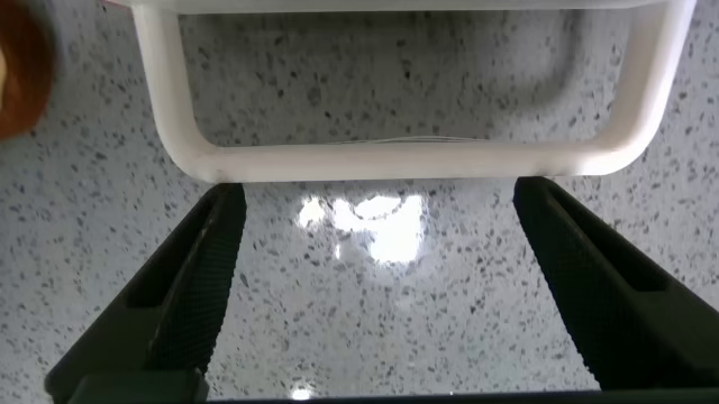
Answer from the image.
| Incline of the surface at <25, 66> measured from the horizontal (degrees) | 87° |
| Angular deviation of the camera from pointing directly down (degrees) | 21° |
